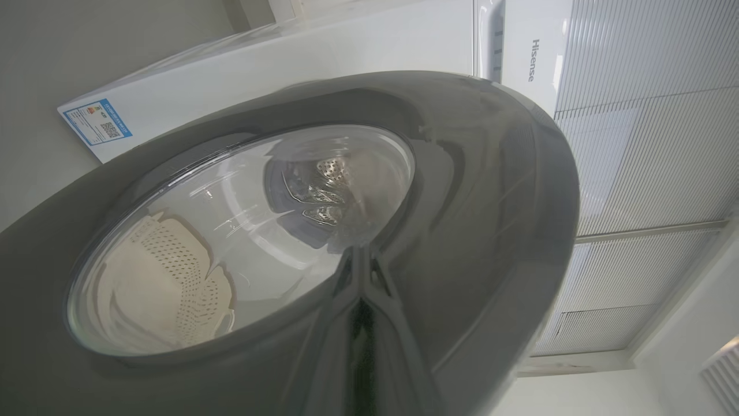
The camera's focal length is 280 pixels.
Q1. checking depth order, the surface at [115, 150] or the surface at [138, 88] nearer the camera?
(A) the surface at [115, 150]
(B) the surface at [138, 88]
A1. (B)

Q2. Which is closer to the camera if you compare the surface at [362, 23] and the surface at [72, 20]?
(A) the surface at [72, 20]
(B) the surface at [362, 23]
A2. (B)

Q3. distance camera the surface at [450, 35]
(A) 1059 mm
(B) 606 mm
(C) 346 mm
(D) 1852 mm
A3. (C)

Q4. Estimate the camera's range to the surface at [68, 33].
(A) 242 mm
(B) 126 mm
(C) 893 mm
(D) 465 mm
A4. (D)

